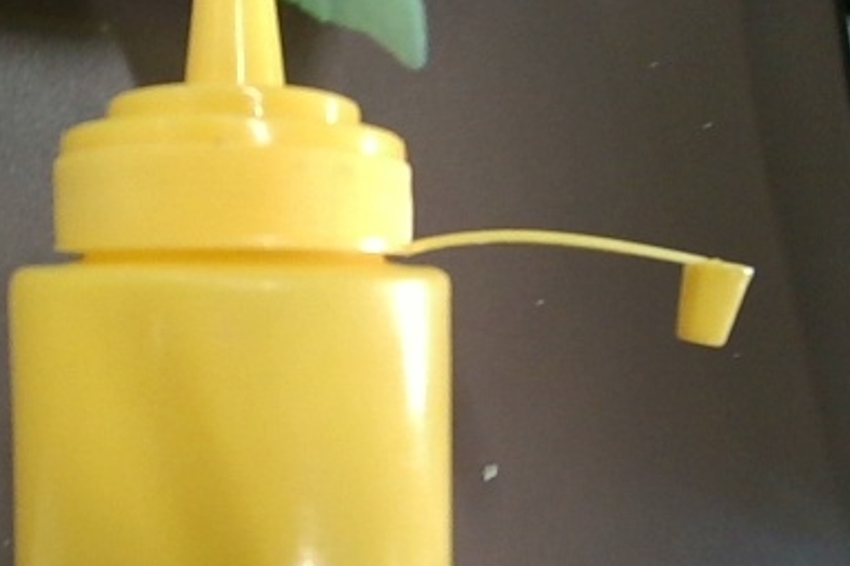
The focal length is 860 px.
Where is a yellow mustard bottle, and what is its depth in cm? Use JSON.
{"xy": [231, 376], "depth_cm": 7.8}
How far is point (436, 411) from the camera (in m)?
0.09
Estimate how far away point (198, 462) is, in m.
0.08
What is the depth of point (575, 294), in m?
0.23
